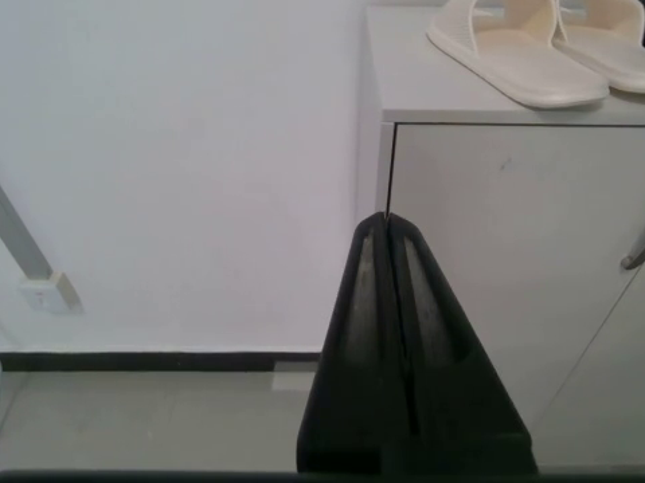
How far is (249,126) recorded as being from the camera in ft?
1.688

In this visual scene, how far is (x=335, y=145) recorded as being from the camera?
52.4 centimetres

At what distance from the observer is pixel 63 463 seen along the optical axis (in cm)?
70.2

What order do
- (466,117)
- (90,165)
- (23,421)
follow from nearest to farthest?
(466,117) → (90,165) → (23,421)

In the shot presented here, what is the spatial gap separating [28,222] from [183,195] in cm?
21.5

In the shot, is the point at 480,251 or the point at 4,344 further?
the point at 4,344

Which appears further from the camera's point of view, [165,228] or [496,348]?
[165,228]

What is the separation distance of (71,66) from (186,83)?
117 millimetres

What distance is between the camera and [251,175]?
553 mm

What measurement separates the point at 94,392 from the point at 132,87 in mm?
553

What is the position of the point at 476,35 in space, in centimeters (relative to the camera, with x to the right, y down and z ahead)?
(10.7, -14.4, 29.9)

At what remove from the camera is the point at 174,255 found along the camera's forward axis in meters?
0.636

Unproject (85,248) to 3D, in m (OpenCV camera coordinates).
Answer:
(-0.332, 0.011, 0.629)

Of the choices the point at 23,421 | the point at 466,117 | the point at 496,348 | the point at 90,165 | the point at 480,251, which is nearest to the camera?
the point at 466,117

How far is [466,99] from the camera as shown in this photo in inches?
10.17

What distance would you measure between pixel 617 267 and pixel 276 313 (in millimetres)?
498

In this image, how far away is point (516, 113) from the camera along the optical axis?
9.98 inches

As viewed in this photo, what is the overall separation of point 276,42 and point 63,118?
26.0cm

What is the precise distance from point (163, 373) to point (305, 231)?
0.416 m

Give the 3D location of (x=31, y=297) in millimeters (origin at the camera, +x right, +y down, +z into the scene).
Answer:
(-427, 82, 662)

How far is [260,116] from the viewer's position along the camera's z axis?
0.507 meters

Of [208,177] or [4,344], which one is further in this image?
[4,344]

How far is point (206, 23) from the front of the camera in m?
0.451
